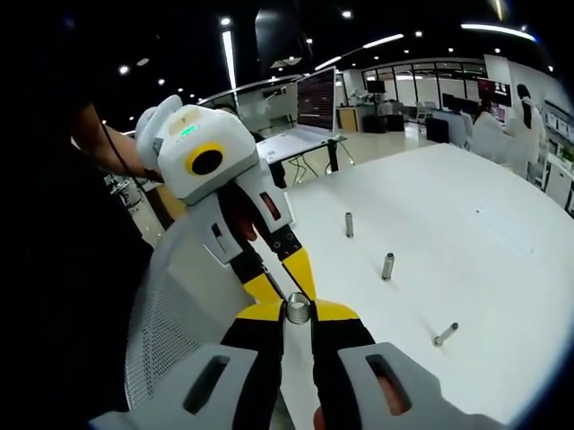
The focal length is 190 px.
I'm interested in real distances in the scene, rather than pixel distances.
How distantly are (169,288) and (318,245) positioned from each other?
0.298 m

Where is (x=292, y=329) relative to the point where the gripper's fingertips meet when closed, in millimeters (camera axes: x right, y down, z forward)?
(-6, 106, 129)

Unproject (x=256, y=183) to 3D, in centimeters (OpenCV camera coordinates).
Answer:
(-3.2, -3.0, 15.4)

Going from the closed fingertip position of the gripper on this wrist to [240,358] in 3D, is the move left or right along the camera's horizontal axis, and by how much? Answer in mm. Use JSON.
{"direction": "left", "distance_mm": 23}

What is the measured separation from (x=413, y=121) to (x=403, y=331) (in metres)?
5.655

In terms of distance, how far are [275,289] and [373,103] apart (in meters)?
5.702

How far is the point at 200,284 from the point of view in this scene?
0.980 ft

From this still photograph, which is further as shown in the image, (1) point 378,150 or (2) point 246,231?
(1) point 378,150

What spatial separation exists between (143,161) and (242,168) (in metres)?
0.082

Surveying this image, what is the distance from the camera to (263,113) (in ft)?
17.875

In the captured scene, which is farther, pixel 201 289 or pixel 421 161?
pixel 421 161

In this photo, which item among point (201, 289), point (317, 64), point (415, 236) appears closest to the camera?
point (201, 289)

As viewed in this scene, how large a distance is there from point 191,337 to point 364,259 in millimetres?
328

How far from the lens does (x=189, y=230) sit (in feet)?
1.036

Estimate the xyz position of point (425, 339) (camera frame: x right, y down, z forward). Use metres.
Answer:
(0.184, 0.170, 0.177)

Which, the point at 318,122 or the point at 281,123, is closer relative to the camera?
the point at 318,122

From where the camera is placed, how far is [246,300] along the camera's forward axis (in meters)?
0.334

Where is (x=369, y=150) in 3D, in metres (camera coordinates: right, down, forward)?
(1.409, -1.298, 3.214)

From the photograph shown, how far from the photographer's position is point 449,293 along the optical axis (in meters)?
0.217

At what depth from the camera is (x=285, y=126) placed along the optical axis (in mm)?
5686

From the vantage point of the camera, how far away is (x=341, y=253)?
0.364 m

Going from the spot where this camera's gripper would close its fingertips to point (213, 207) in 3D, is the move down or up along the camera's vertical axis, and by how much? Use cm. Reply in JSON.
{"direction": "up", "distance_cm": 7.2}

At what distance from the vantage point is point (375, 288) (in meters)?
0.278

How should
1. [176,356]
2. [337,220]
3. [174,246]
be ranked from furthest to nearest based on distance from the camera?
[337,220]
[174,246]
[176,356]

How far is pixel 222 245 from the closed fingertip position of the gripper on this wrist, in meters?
0.076

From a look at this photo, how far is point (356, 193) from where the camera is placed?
541 mm

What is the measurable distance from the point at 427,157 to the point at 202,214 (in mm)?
903
